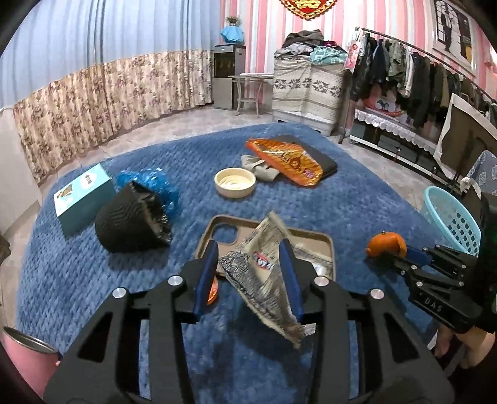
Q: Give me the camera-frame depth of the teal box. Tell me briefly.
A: Looks like 20.9 cm.
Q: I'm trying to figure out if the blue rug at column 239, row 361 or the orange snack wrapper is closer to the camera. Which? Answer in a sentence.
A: The blue rug is nearer the lens.
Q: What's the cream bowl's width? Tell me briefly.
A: Best guess: 6.2 cm.
